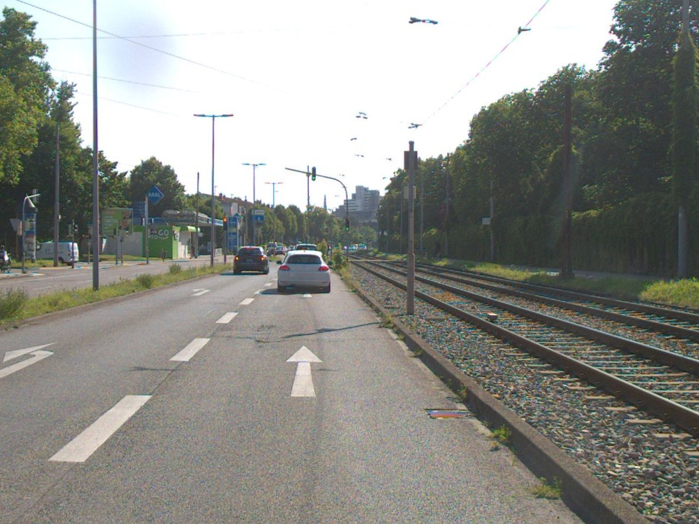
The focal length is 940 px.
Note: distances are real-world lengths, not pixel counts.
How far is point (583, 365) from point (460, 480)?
5.27m

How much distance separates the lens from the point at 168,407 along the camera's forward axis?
29.7ft

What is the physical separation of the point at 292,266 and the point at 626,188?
807 inches

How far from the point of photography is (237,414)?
28.4ft

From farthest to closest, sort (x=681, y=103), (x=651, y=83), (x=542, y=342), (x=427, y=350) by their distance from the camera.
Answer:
(x=651, y=83)
(x=681, y=103)
(x=542, y=342)
(x=427, y=350)

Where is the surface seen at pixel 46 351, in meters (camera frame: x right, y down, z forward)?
(-4.29, 1.22, 13.19)

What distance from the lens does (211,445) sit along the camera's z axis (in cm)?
732

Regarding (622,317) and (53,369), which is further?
(622,317)

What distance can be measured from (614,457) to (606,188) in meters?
41.1

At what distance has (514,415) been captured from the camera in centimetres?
819

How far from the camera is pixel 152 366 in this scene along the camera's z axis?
11915 millimetres

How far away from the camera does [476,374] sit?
10752mm

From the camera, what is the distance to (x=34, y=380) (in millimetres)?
10478

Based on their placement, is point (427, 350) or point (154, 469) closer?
point (154, 469)

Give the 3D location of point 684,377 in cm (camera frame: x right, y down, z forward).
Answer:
(390, 128, 1107)

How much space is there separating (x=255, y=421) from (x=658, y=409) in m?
3.65

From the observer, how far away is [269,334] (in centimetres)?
1634

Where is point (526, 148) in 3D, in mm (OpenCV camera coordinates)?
(13200, -8091, 70143)

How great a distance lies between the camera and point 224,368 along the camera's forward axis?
11889 millimetres

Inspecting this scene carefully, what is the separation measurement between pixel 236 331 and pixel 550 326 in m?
5.91

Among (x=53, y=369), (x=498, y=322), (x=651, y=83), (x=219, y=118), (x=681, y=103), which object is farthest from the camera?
(x=219, y=118)

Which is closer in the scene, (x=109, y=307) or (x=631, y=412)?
(x=631, y=412)

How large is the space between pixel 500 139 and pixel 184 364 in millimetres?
59627
